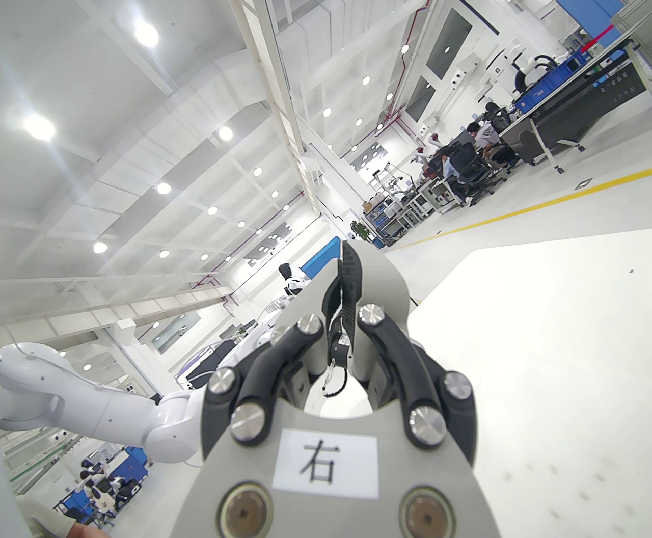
The longest side of the white label is approximately 0.022 m.
